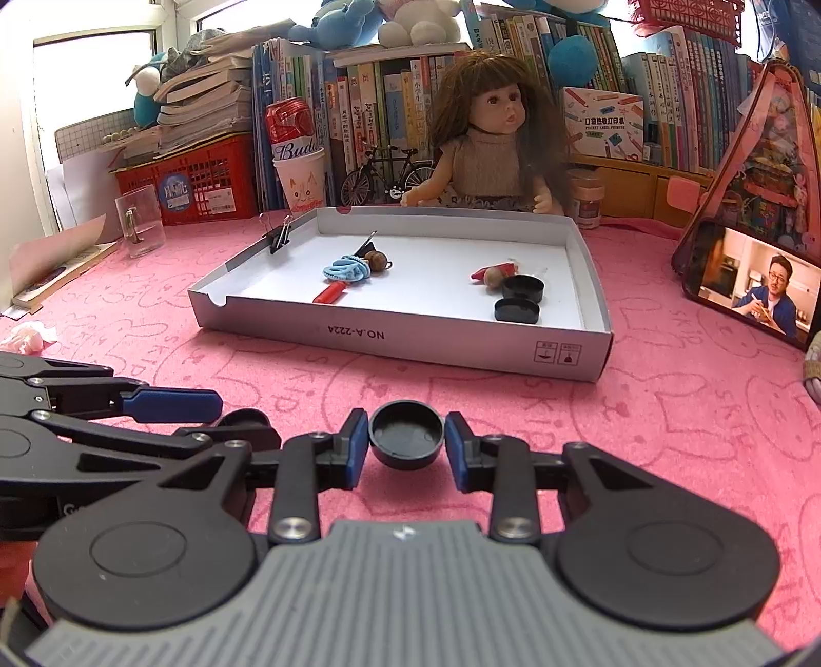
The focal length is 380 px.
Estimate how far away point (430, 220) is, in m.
0.415
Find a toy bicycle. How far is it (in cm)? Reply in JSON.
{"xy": [357, 191], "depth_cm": 56.2}
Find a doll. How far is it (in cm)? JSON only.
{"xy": [497, 131], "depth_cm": 39.4}
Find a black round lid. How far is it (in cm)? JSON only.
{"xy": [406, 431], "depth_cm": 15.8}
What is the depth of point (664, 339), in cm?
24.0
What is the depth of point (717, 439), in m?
0.156
